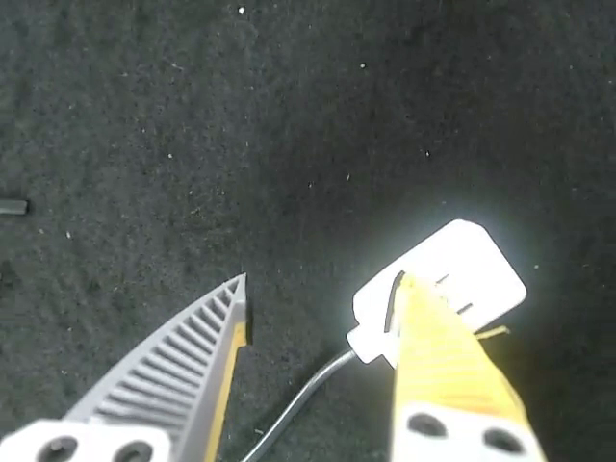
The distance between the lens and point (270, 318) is 6 in.
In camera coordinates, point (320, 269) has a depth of 6 in.
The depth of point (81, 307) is 6 in.
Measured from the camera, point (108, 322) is 6 in away.
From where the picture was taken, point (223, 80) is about 6 in away.
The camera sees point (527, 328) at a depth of 6 in.
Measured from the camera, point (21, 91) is 6 in away.
